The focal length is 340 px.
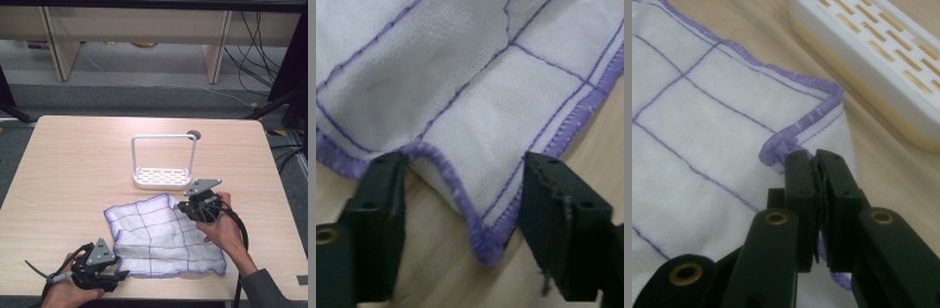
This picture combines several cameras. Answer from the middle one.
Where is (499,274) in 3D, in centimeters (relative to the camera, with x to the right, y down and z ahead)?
(0.9, 3.8, 10.6)

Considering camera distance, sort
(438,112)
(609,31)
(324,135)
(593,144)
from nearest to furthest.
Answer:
(324,135) < (438,112) < (593,144) < (609,31)

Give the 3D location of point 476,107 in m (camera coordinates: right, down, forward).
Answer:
(0.002, -0.015, 0.113)

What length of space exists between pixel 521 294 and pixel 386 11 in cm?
9.2

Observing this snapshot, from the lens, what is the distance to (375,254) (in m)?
0.07

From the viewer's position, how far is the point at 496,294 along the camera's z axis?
0.338 ft

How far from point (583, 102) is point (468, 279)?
0.08m

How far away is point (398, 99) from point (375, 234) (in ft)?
0.15

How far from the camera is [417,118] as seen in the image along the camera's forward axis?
4.08 inches

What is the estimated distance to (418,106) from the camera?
10.4cm

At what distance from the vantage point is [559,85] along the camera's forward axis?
0.463ft

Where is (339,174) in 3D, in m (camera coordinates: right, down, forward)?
(-0.039, 0.006, 0.097)

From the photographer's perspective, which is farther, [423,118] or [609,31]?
[609,31]

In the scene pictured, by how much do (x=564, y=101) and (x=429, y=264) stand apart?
0.269 feet

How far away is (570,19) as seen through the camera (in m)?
0.16

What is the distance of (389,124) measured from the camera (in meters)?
0.10

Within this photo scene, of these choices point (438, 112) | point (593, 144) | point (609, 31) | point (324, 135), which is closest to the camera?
point (324, 135)

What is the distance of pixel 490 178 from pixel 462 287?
0.03m

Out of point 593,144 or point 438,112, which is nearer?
point 438,112

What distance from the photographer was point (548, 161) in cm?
9.3

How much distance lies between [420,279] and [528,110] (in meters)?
0.07

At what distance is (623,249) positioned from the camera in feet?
0.21

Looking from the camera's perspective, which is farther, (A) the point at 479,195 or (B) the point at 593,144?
(B) the point at 593,144
